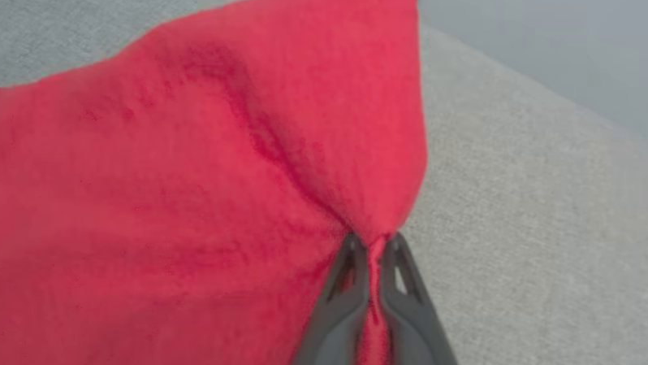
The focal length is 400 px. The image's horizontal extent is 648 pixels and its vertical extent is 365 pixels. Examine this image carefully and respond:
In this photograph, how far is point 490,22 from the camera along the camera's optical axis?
20.24 inches

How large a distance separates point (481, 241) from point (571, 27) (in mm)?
408

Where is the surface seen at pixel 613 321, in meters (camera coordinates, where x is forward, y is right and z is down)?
(0.196, 0.163, 0.078)

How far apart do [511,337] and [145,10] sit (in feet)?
0.860

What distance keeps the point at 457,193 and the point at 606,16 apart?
15.49 inches

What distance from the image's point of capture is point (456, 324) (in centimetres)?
17.9

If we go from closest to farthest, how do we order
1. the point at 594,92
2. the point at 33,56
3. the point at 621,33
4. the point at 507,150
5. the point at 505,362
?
the point at 505,362
the point at 33,56
the point at 507,150
the point at 621,33
the point at 594,92

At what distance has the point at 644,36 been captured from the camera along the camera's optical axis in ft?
1.409

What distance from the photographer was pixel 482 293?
7.46 inches

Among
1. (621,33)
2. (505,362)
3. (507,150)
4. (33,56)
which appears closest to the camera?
(505,362)

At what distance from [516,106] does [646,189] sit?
0.113 meters

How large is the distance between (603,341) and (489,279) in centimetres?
7.6

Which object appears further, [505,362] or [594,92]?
[594,92]

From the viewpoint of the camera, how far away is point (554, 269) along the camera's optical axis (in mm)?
204

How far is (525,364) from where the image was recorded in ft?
0.579

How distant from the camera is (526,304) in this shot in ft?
0.626

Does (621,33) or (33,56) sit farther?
(621,33)

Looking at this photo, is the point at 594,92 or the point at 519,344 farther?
the point at 594,92

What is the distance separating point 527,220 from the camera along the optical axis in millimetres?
216

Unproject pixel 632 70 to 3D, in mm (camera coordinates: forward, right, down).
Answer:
(464, 390, -145)

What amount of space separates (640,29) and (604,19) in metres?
0.042

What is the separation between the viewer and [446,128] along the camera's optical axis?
0.237m

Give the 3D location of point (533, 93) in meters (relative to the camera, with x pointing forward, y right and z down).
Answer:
(0.278, 0.152, -0.066)
